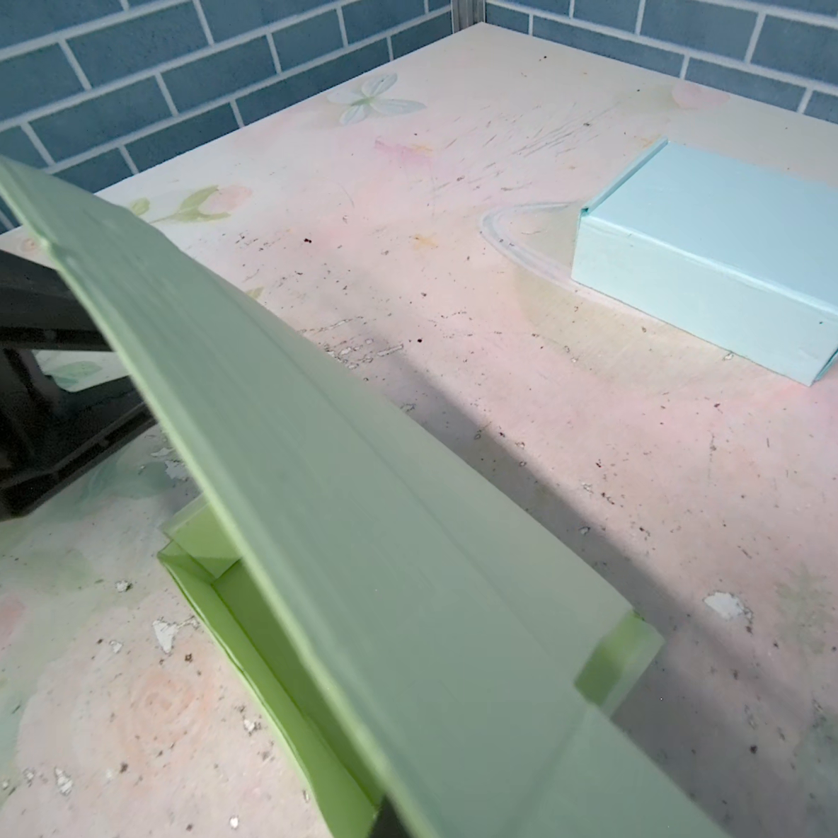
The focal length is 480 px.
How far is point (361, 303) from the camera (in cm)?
32.3
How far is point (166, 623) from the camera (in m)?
0.212
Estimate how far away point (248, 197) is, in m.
0.414
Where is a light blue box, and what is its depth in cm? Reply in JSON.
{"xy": [750, 255], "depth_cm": 25.3}
